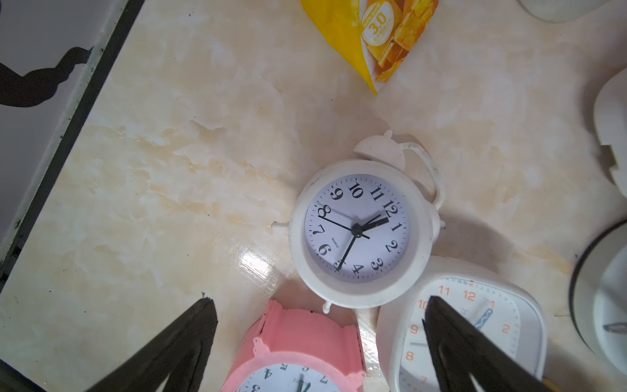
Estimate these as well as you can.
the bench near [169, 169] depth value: 6.7 inches
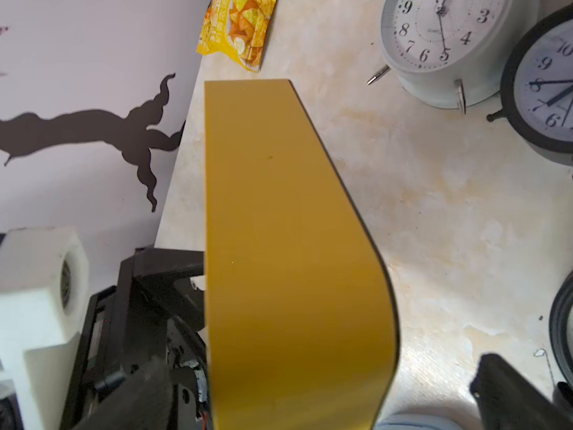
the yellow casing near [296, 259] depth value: 3.3 inches
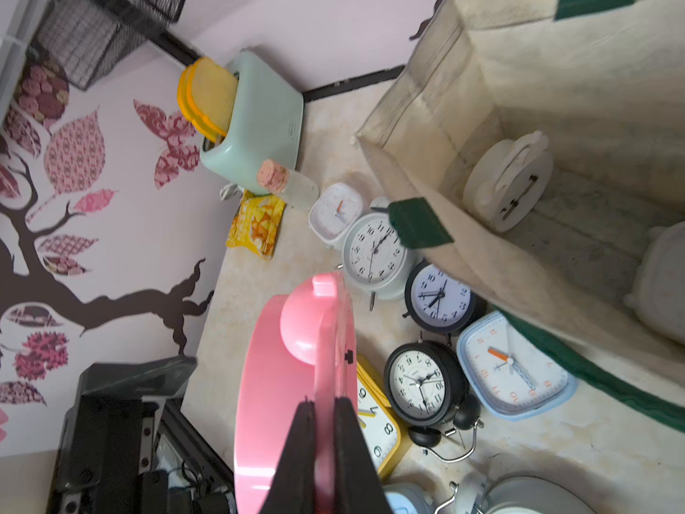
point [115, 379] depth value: 8.6 inches
